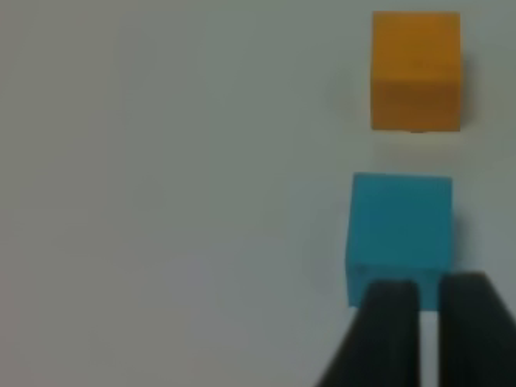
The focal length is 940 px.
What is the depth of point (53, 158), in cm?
43.2
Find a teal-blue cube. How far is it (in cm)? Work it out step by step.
Pixel: (402, 223)
Edge pixels: (348, 238), (452, 243)
Size in pixels = √((452 - 348)² + (243 - 238)²) = 104 px
True size ≈ 4.0 cm
Depth = focal length · true size / size in pixels = 940 · 4.0 / 104 = 36.2 cm
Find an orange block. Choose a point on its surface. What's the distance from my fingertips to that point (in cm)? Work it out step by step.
Where the fingertips would meet: at (408, 321), depth ≈ 12.0 cm
Orange block: at (414, 45), depth ≈ 42.5 cm
Forward = object depth - fingertip depth = 42.5 - 12.0 = 30.5 cm
Right of the fingertips ≈ 0.9 cm
Down from the fingertips ≈ -4.8 cm
Straight-line distance = √(forward² + right² + down²) = √(30.5² + 0.9² + (-4.8)²) = 30.9 cm
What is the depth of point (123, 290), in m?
0.39
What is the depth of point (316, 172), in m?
0.43
